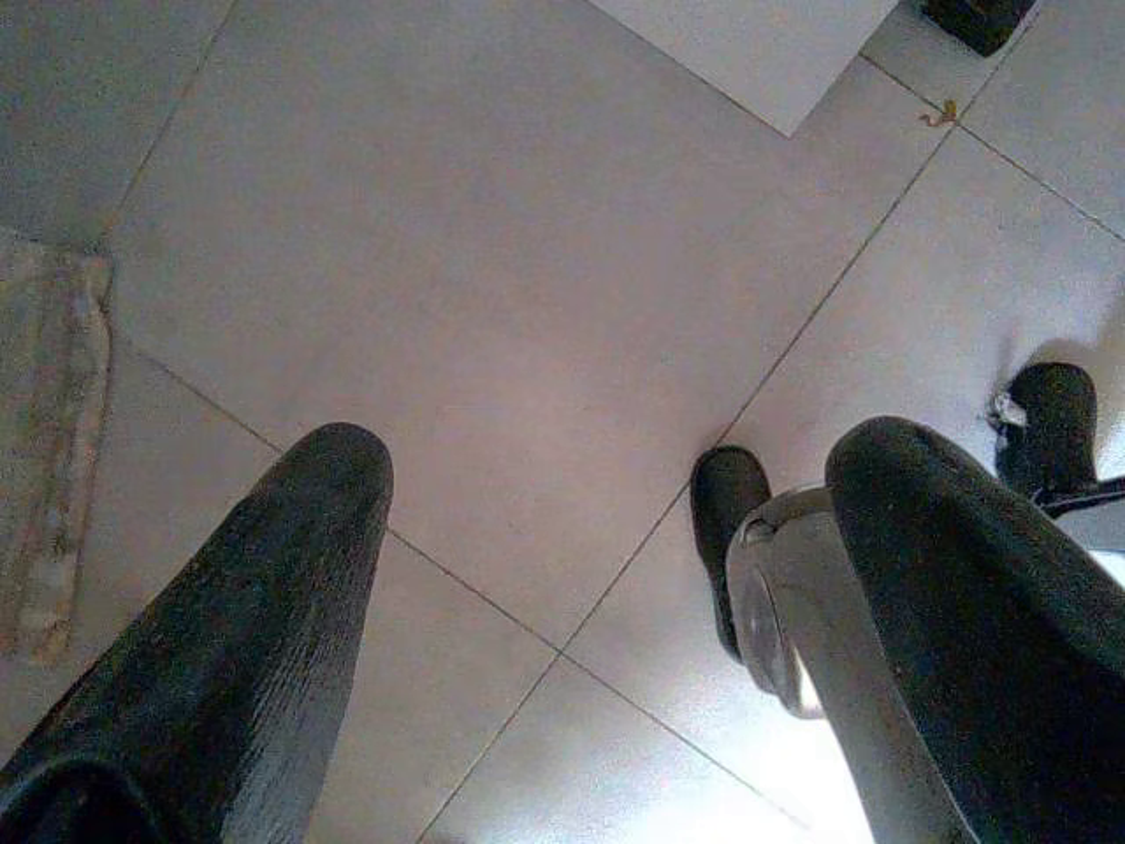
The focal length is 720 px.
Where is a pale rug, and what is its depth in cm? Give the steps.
Location: (44, 442)
Endpoints: (56, 248), (56, 660)
Span in the image = 660 - 248 = 412 px
True span ≈ 38.8 cm
Distance from the camera = focal length * true span / span in the image = 720 * 38.8 / 412 = 67.8 cm
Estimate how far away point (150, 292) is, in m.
0.65
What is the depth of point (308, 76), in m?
0.62
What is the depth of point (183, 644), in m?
0.06
